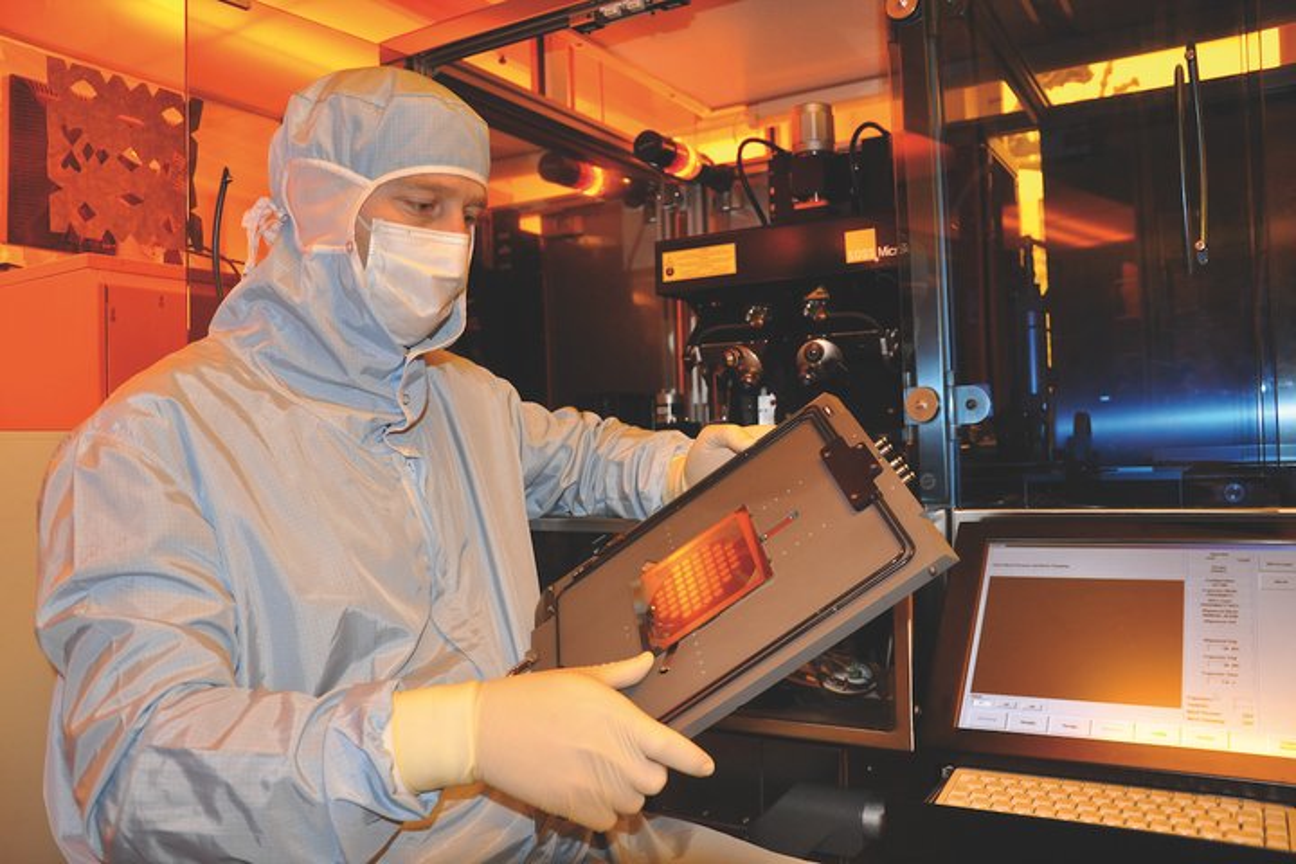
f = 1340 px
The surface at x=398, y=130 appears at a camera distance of 1.186 m.
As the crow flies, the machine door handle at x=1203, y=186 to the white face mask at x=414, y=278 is 0.767 m.
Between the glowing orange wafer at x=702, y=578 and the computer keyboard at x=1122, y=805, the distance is 0.369 m.
